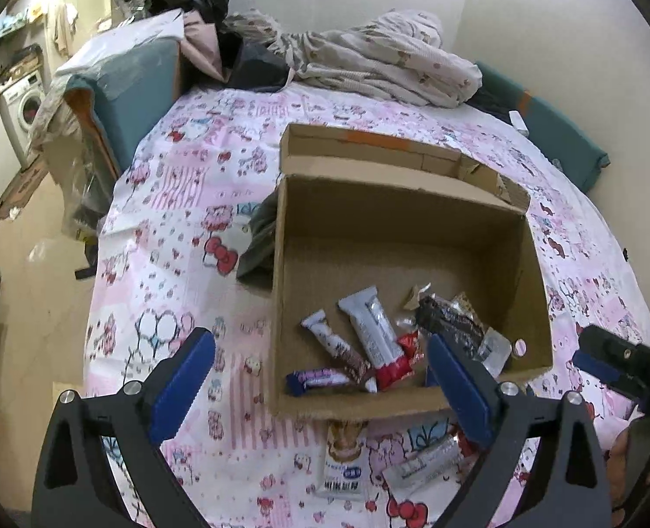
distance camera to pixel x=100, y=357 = 21.7 cm
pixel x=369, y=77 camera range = 74.5 cm
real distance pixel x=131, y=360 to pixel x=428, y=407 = 29.1 cm
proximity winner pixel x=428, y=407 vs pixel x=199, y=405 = Pixel x=428, y=407
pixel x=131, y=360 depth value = 22.3 cm
